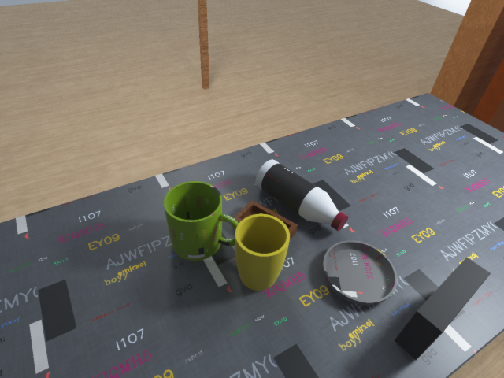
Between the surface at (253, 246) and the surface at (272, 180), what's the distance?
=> Approximately 13.8 cm
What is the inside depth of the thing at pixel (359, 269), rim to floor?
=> Approximately 1.4 cm
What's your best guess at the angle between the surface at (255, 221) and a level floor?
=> Approximately 89°
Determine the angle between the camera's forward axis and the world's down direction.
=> Approximately 47°
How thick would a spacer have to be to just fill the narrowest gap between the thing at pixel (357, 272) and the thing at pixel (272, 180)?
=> Approximately 2.0 cm
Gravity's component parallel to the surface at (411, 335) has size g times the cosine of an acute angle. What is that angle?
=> Approximately 0°
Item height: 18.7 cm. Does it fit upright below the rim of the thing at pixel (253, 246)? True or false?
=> False
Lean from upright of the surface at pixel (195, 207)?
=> Approximately 1°
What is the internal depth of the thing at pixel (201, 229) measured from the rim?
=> Approximately 8.4 cm
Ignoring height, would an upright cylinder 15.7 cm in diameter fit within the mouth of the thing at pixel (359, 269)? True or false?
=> False
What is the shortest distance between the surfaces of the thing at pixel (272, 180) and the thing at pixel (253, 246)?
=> Approximately 9.3 cm
